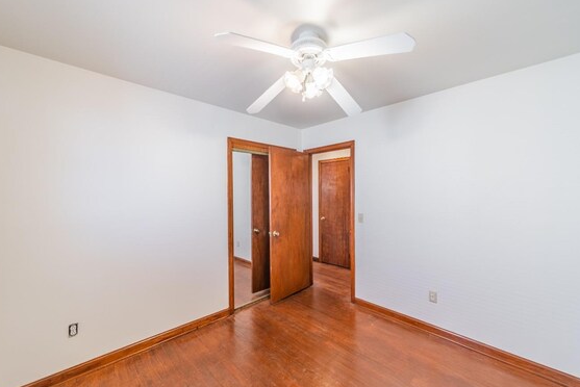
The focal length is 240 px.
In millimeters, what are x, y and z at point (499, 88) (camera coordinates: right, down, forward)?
(1755, -870, 1931)

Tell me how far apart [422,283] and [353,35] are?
232cm

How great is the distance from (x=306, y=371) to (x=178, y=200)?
1930 mm

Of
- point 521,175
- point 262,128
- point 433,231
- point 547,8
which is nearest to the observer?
point 547,8

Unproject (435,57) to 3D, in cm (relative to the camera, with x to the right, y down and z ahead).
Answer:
(107, -98, 171)

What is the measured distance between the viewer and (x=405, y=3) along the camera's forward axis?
4.07ft

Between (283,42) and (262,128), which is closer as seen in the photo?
(283,42)

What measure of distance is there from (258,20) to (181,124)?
147 cm

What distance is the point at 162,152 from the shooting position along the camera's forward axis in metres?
2.38

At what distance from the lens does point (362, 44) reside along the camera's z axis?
1159 mm

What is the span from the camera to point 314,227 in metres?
4.95

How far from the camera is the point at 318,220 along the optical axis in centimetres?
486

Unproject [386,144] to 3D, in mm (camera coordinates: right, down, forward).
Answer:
(1118, -559, 2691)

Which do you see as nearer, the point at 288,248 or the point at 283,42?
the point at 283,42

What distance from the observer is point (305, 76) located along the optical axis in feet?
4.85

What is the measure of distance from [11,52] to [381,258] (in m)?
3.54

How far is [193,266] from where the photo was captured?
253cm

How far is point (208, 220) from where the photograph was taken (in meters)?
2.67

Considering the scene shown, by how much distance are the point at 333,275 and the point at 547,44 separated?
3602mm

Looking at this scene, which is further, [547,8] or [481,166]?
[481,166]

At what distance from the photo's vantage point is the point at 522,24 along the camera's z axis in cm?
136

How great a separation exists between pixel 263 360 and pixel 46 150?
90.5 inches

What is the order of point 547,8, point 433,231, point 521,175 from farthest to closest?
1. point 433,231
2. point 521,175
3. point 547,8
